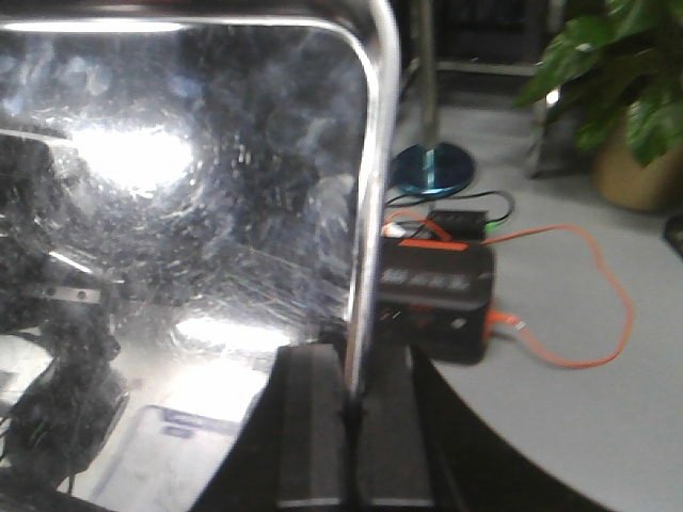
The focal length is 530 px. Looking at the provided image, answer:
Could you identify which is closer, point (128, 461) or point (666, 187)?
point (128, 461)

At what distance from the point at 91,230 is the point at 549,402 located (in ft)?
4.115

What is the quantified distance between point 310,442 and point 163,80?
0.405 ft

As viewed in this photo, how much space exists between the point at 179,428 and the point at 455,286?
1.099 meters

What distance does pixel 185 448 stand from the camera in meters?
0.154

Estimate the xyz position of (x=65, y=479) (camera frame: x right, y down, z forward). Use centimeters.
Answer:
(-8.7, 7.7, 16.8)

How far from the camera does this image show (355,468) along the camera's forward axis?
83mm

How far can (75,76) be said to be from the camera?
169mm

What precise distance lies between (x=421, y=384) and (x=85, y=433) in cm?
11.3

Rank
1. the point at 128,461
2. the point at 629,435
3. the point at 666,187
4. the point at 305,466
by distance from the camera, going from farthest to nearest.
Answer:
the point at 666,187
the point at 629,435
the point at 128,461
the point at 305,466

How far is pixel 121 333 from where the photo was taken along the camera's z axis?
0.159 m

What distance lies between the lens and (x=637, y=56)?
1.301 m

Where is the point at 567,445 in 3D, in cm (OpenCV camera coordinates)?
(48.6, 44.8, 114.6)

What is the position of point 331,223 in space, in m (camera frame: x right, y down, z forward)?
(-0.003, -0.004, 0.147)

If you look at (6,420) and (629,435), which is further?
(629,435)

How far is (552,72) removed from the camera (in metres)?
1.310

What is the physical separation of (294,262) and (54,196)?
0.082 meters

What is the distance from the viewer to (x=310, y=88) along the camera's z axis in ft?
0.504

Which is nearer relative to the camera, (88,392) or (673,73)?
(88,392)

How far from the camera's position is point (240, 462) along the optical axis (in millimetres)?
79

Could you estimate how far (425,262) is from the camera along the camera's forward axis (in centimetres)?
127.6

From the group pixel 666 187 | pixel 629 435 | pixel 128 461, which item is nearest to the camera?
pixel 128 461

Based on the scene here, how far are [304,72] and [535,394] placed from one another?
1.252 m
